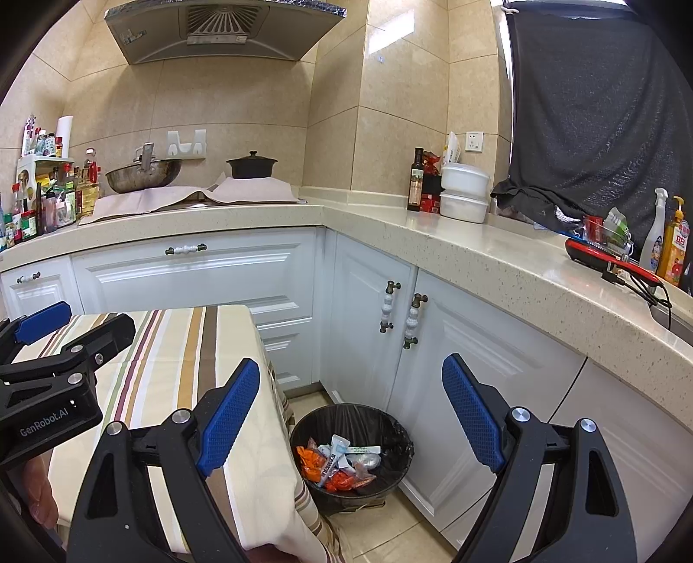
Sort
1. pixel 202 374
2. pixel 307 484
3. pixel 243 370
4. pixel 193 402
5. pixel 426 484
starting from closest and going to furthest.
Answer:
pixel 243 370 → pixel 193 402 → pixel 202 374 → pixel 307 484 → pixel 426 484

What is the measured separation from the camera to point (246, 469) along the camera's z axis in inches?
9.06

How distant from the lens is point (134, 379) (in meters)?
0.308

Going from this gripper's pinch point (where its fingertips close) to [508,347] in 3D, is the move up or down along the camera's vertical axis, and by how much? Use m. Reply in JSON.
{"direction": "down", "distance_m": 0.046}

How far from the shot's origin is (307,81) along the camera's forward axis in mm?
1024

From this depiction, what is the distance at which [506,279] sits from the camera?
30.0cm

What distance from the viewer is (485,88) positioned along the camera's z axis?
2.381 ft

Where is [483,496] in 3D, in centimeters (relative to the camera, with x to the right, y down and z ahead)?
(26.3, 40.4, 35.5)

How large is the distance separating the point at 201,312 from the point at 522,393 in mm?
644

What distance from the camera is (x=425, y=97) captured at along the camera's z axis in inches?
33.20

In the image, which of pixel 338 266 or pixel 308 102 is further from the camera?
pixel 308 102

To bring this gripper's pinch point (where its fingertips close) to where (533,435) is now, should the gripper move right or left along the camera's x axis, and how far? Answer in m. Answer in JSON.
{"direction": "right", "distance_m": 0.058}

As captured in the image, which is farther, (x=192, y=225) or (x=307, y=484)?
(x=192, y=225)

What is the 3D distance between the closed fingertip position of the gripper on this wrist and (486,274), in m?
0.276

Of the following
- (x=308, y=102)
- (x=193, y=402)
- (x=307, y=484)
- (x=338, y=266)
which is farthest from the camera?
(x=308, y=102)

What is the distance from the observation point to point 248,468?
0.232 metres

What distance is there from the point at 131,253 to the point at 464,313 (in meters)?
0.785

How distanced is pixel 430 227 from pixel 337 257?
333mm

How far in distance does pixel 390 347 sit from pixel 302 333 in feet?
1.348

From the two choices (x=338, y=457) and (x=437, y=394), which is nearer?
(x=437, y=394)

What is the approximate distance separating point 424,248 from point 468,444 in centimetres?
37.3

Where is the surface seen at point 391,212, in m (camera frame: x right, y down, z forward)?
(0.122, -0.229, 0.747)

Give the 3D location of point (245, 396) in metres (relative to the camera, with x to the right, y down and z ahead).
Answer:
(-0.042, 0.043, 0.095)

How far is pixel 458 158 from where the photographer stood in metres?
0.934

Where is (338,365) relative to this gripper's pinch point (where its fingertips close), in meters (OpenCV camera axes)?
(-0.039, 0.211, 0.728)

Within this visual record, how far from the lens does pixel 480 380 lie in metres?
0.378

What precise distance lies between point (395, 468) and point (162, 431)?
585mm
